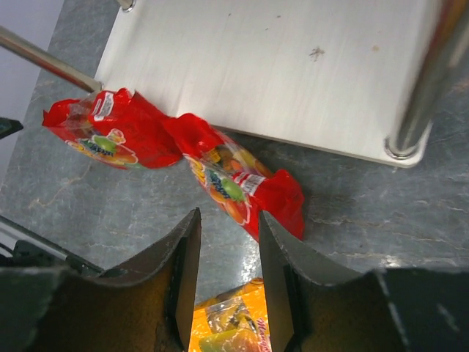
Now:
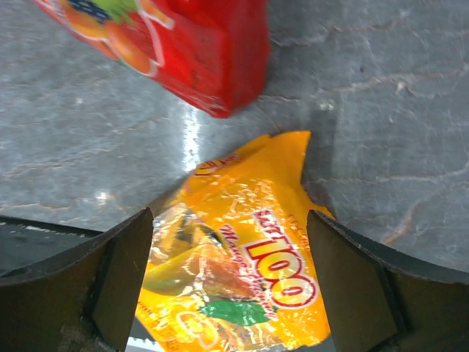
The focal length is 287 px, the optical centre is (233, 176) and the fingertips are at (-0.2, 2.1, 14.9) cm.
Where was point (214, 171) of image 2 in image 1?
[261, 283]
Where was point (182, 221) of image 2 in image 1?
[236, 308]
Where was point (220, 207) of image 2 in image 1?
[260, 306]
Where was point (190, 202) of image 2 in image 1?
[244, 297]
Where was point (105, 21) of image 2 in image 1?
[227, 198]
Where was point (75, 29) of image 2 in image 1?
[211, 196]
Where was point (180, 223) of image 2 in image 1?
[235, 309]
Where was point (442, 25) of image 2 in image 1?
[408, 232]
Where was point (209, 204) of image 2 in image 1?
[254, 302]
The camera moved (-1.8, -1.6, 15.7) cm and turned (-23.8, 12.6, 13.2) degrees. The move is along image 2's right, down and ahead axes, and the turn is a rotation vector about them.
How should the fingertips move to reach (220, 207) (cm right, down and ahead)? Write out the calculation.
Match in image 1: (260, 306)
Lens distortion: small
With the camera's turn undone = (260, 306) rotated by (23.8, -12.6, -13.2) degrees = (210, 178)
Parallax in y = 178 − 207 = -29 px
Pixels from centre = 178 − 176 = 2 px
Depth = (focal length × move down − pixels from centre × move ahead) / parallax = (287 × (-1.6) − 2 × 15.7) / (-29) = (-459.2 − 31.4) / (-29) = -490.6 / (-29) = 16.9 cm
Right of the camera = (x − centre x) × depth / focal length = (220 − 233) × 16.9 / 287 = -0.8 cm
Down from the camera = (y − centre y) × depth / focal length = (207 − 176) × 16.9 / 287 = 1.8 cm
From the fingertips = (right, down, depth) − fingertips = (-0.8, 1.8, 16.9) − (-0.2, 2.1, 14.9) = (-0.6, -0.3, 2.0) cm
Between the fingers? maybe
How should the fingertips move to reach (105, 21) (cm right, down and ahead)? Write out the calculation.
Match in image 1: (227, 198)
Lens distortion: small
With the camera's turn undone = (227, 198) rotated by (23.8, -12.6, -13.2) degrees = (151, 83)
Parallax in y = 83 − 21 = 62 px
Pixels from centre = 83 − 176 = -93 px
Depth = (focal length × move down − pixels from centre × move ahead) / parallax = (287 × (-1.6) − (-93) × 15.7) / 62 = (-459.2 − (-1460.1)) / 62 = 1000.9 / 62 = 16.1 cm
Right of the camera ≈ -7.3 cm
Down from the camera ≈ -8.8 cm
From the fingertips = (right, down, depth) − fingertips = (-7.3, -8.8, 16.1) − (-0.2, 2.1, 14.9) = (-7.1, -10.9, 1.2) cm
Between the fingers? no
